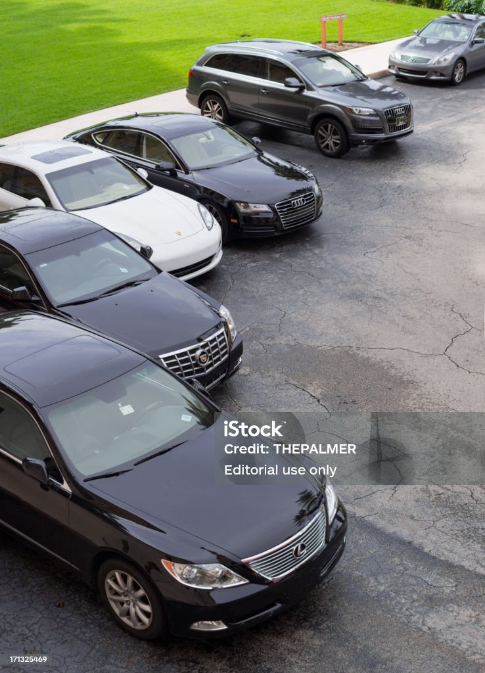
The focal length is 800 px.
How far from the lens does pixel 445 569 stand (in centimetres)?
593

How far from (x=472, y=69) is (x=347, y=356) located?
587 inches

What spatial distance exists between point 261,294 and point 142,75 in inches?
527

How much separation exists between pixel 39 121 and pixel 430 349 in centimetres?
1238

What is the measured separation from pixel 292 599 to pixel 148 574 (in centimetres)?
97

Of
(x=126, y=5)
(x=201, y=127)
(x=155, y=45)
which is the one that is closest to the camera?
(x=201, y=127)

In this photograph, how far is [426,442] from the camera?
7.37 m

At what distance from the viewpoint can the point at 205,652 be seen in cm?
529

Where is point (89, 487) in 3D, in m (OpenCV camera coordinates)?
(-1.04, 1.02, 5.42)

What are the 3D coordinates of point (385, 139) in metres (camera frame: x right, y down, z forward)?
(2.67, -3.68, 15.03)

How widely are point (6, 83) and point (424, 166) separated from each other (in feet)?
40.0

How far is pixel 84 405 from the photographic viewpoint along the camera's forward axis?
5.90 meters

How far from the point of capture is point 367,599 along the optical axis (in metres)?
5.67

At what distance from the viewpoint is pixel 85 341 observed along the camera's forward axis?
6586 millimetres

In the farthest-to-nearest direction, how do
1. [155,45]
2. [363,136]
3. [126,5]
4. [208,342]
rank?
1. [126,5]
2. [155,45]
3. [363,136]
4. [208,342]

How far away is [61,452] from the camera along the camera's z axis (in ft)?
18.4

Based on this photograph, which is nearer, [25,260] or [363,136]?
[25,260]

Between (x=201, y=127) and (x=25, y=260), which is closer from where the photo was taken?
(x=25, y=260)

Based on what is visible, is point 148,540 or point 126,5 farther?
point 126,5

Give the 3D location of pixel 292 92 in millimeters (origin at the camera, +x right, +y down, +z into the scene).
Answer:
(974, -4716, 15562)

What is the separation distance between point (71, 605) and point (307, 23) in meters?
25.4

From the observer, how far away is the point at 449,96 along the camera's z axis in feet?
63.9

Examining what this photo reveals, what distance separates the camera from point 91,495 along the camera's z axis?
211 inches
